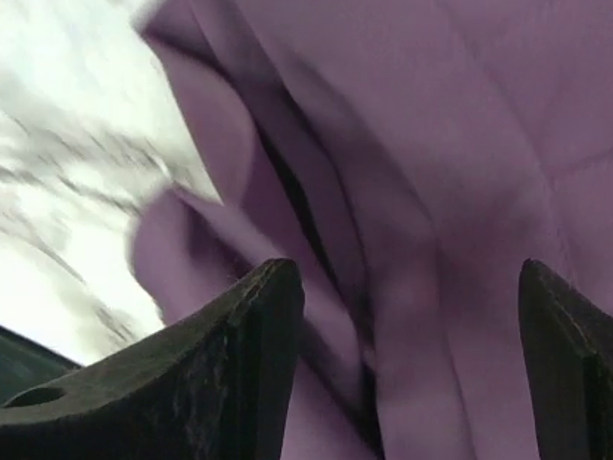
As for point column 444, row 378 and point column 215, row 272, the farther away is point column 215, row 272.
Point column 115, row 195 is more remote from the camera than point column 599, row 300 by 71 millimeters.
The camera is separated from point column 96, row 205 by 243 millimeters.
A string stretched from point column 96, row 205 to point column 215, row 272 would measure 50 millimeters.
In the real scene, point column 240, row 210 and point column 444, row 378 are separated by 81 millimeters, point to point.
